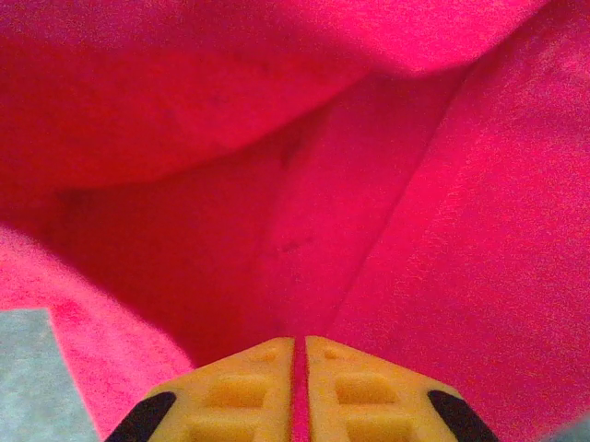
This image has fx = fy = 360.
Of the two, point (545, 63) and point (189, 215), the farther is point (189, 215).
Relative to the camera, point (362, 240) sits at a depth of 13.4 cm.
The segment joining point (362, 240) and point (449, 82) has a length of 6.3 cm.
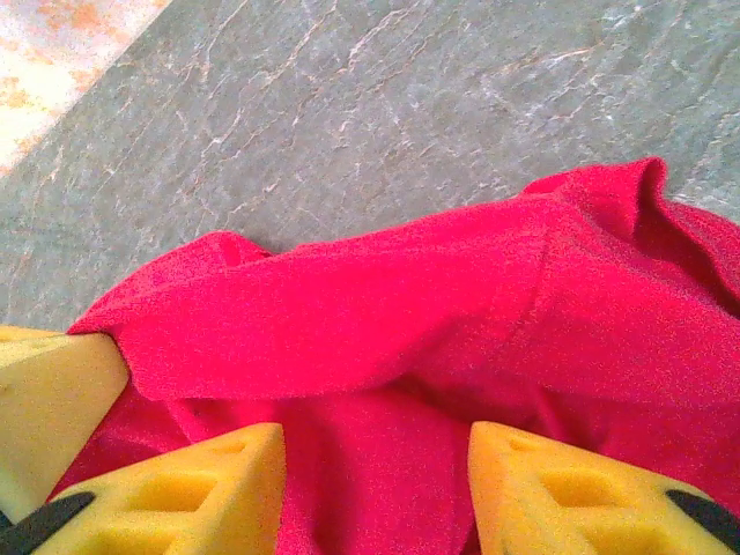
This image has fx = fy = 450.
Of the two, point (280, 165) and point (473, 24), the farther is point (280, 165).
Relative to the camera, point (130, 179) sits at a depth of 37.5 cm.
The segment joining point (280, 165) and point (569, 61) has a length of 16.8 cm.
